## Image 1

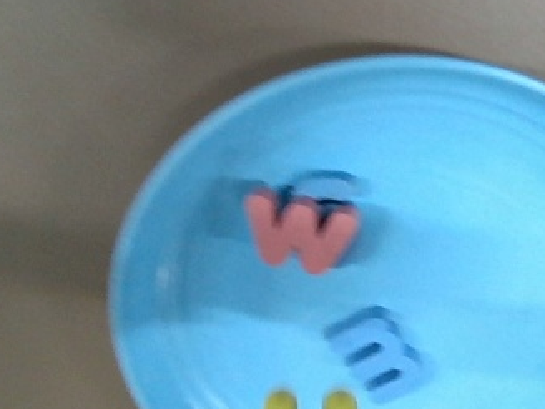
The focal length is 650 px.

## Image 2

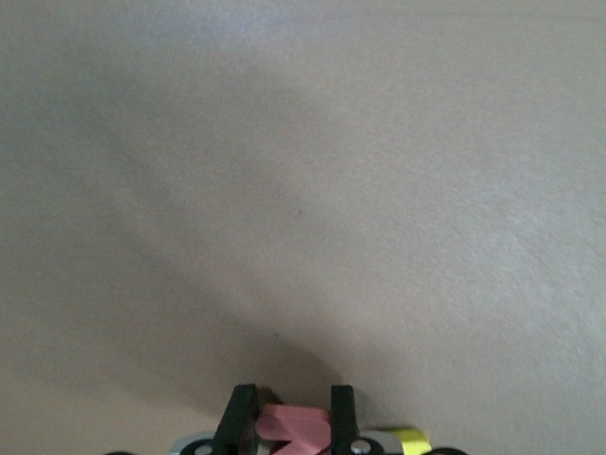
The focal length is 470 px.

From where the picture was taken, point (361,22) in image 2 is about 6 inches away.
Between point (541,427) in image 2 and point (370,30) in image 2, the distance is 6 inches.
